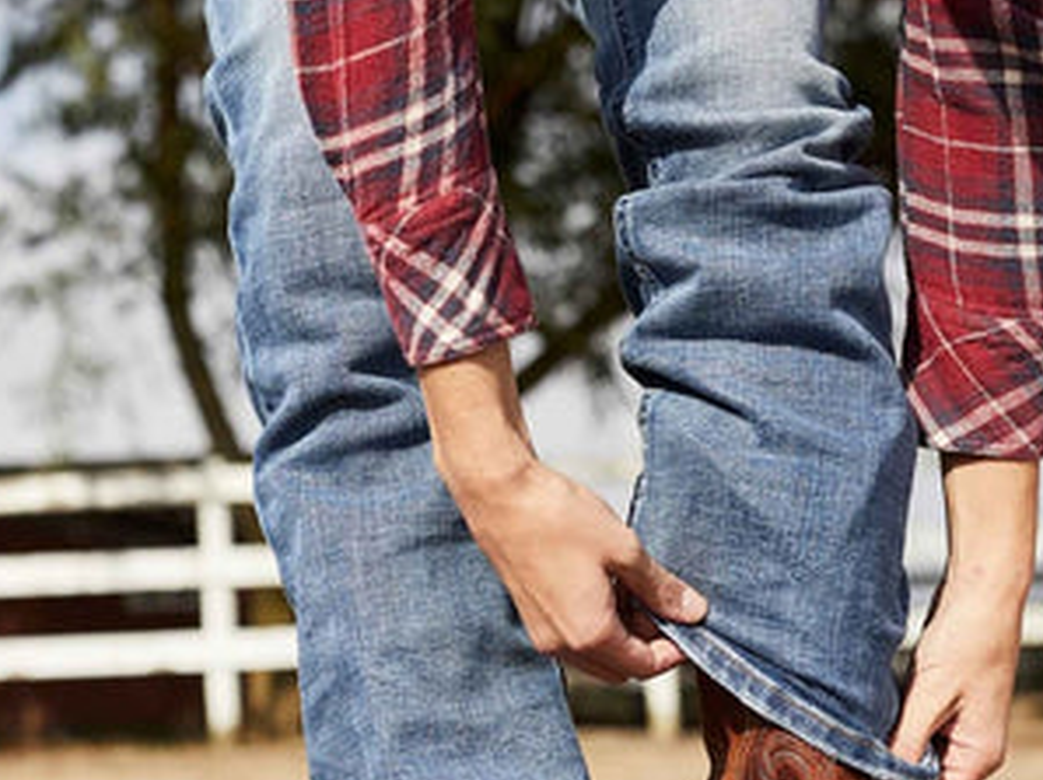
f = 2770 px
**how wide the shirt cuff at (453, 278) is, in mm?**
Approximately 68 millimetres.

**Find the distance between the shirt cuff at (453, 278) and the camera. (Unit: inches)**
44.6 inches, roughly.

